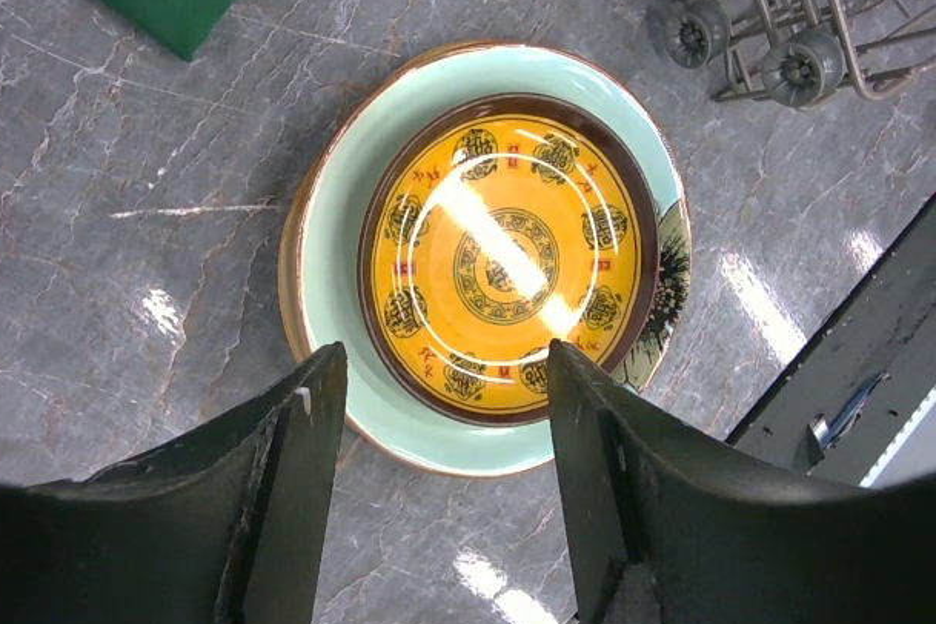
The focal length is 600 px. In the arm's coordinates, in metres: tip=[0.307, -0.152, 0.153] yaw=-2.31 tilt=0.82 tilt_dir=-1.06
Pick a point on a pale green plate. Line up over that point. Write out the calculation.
Pale green plate: pixel (424, 438)
Where the gripper would land: (368, 298)
Error right in the picture ≈ 0.026 m
Error up in the picture ≈ -0.066 m
Picture right, in the arm's axes = (cos(yaw), sin(yaw)) = (cos(-2.31), sin(-2.31)) = (-0.674, -0.739)
Picture up, in the arm's axes = (-sin(yaw), cos(yaw)) = (0.739, -0.674)
Move = error right · picture right + error up · picture up = 0.026 · (-0.674, -0.739) + (-0.066) · (0.739, -0.674) = (-0.066, 0.025) m
Goal = tip + move = (0.307, -0.152) + (-0.066, 0.025) = (0.241, -0.127) m
Length of the move = √((-0.066)² + 0.025²) = 0.071 m
Lined up already (within 0.02 m)? 0.071 ≥ 0.02, so no
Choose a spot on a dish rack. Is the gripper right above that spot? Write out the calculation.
Dish rack: pixel (818, 11)
Where the gripper would land: (368, 298)
Error right in the picture ≈ 0.192 m
Error up in the picture ≈ 0.121 m
Picture right, in the arm's axes = (cos(yaw), sin(yaw)) = (cos(-2.31), sin(-2.31)) = (-0.674, -0.739)
Picture up, in the arm's axes = (-sin(yaw), cos(yaw)) = (0.739, -0.674)
Move = error right · picture right + error up · picture up = 0.192 · (-0.674, -0.739) + 0.121 · (0.739, -0.674) = (-0.040, -0.223) m
Goal = tip + move = (0.307, -0.152) + (-0.040, -0.223) = (0.267, -0.375) m
Length of the move = √((-0.040)² + (-0.223)²) = 0.227 m
Lined up (within 0.02 m)? 0.227 ≥ 0.02, so no
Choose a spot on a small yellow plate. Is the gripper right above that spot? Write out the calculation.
Small yellow plate: pixel (511, 223)
Where the gripper would land: (368, 298)
Error right in the picture ≈ 0.071 m
Error up in the picture ≈ 0.030 m
Picture right, in the arm's axes = (cos(yaw), sin(yaw)) = (cos(-2.31), sin(-2.31)) = (-0.674, -0.739)
Picture up, in the arm's axes = (-sin(yaw), cos(yaw)) = (0.739, -0.674)
Move = error right · picture right + error up · picture up = 0.071 · (-0.674, -0.739) + 0.030 · (0.739, -0.674) = (-0.026, -0.073) m
Goal = tip + move = (0.307, -0.152) + (-0.026, -0.073) = (0.281, -0.225) m
Length of the move = √((-0.026)² + (-0.073)²) = 0.077 m
Lined up (within 0.02 m)? 0.077 ≥ 0.02, so no
